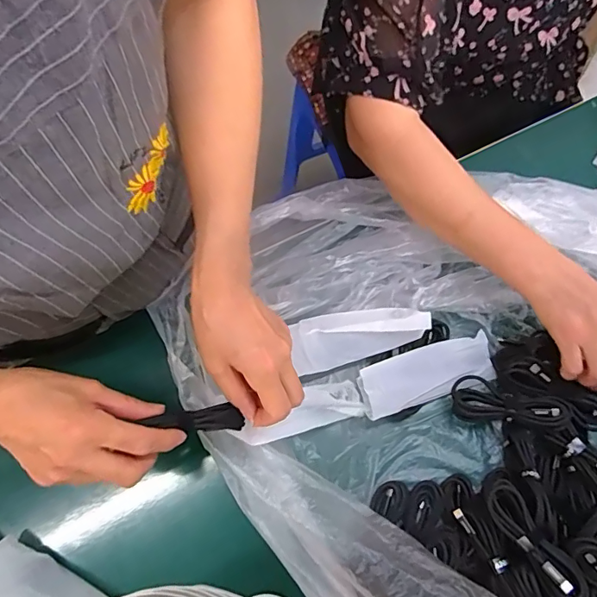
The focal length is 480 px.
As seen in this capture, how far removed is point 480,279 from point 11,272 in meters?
0.41

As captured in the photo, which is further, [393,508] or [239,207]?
[393,508]

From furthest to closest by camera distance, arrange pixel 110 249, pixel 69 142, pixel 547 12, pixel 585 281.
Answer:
pixel 547 12 → pixel 585 281 → pixel 110 249 → pixel 69 142

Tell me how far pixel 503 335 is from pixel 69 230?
41.6cm

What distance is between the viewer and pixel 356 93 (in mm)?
456

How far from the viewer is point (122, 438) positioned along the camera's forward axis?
0.33 meters

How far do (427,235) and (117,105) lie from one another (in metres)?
0.33

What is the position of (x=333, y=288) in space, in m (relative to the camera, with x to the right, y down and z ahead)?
(0.036, -0.009, 0.485)

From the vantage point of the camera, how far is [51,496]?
0.46 meters

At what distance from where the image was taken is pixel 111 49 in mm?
233

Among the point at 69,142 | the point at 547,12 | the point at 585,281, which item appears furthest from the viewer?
the point at 547,12

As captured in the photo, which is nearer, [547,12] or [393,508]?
[393,508]

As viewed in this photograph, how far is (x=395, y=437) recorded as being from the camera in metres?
0.47

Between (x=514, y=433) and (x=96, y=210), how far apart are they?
406 millimetres

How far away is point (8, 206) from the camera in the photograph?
249mm

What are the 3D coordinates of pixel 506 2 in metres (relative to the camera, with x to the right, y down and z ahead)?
(0.201, -0.282, 0.478)

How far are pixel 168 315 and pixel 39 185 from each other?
24.2cm

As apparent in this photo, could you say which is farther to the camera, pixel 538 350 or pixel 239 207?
pixel 538 350

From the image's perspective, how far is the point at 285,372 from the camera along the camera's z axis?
0.37 meters

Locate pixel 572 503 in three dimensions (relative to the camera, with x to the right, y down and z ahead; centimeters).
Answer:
(25.6, 19.1, 42.1)

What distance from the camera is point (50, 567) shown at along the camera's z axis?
42.6 centimetres

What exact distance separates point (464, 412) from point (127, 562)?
346 millimetres

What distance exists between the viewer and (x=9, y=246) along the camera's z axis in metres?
0.26
